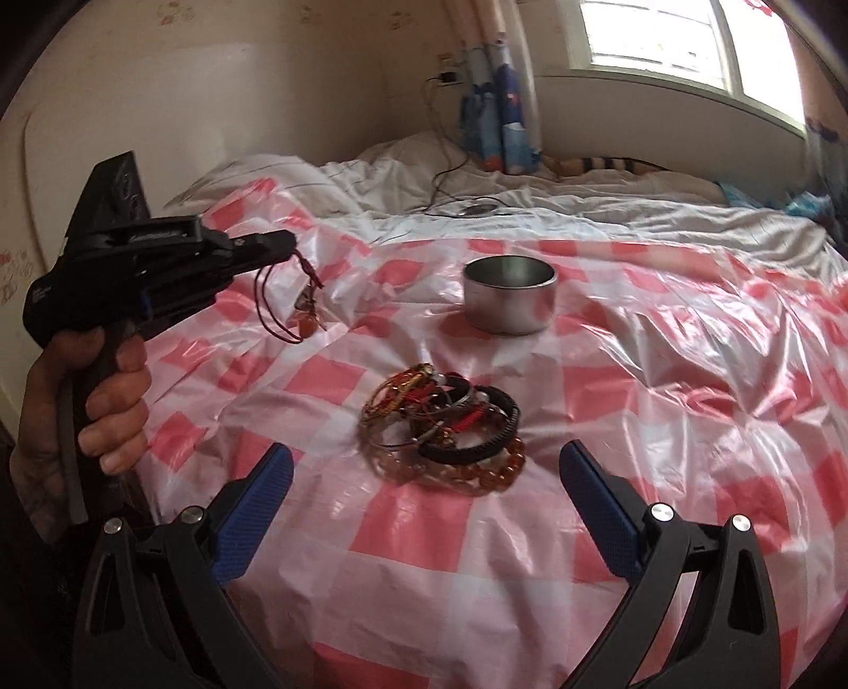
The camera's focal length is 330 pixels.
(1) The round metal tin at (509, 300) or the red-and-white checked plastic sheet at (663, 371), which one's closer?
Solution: the red-and-white checked plastic sheet
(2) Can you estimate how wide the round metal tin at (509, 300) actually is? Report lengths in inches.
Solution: 3.5 inches
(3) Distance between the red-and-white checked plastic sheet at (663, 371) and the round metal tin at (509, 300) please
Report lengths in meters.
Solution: 0.155 meters
